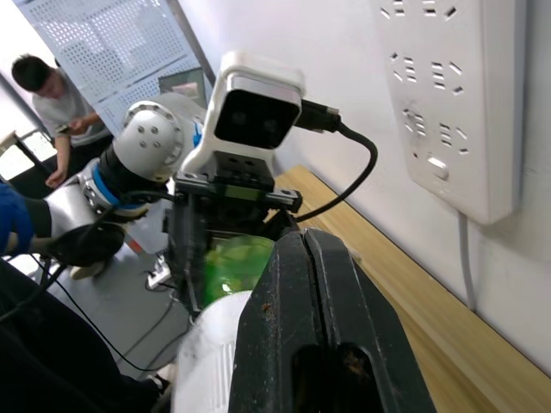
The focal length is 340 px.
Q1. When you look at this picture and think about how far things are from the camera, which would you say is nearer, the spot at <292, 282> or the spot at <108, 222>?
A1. The spot at <292, 282>.

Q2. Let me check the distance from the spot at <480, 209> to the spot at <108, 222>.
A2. ~0.315 meters.

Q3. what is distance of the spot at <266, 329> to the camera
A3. ~0.062 meters.

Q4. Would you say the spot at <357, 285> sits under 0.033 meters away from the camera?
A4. No.

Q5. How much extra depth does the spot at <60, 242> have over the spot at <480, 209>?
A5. ~0.079 meters.

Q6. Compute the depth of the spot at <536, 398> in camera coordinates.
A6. ~0.285 meters.

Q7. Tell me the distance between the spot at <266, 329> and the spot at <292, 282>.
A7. ~0.011 meters.

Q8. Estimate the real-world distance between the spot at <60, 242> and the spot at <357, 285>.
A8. ~0.319 meters.

